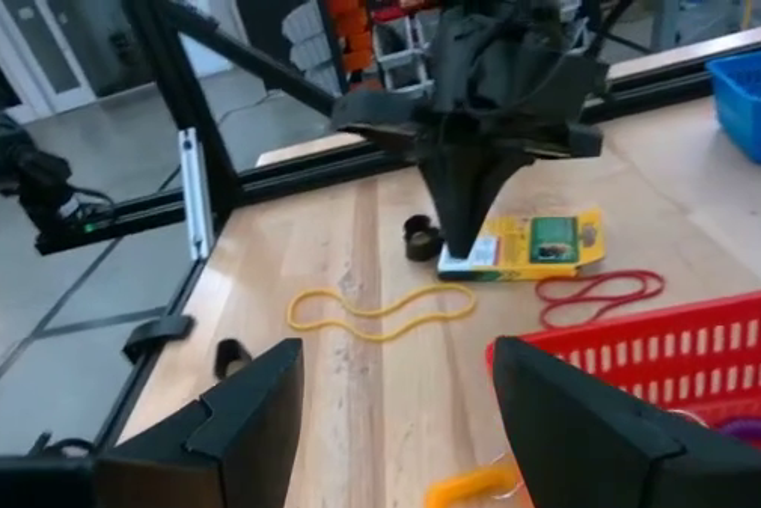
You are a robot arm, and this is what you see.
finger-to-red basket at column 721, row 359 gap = 0.201 meters
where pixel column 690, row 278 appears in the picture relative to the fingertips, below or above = above
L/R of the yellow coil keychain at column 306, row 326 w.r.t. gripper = left
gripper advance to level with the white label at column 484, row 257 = 0.261 meters
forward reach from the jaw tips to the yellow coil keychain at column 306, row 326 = 0.241 meters
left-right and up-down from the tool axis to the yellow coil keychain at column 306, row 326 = left 0.045 meters; down 0.114 meters
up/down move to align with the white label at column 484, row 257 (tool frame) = down 0.065 meters
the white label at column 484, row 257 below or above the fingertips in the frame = above
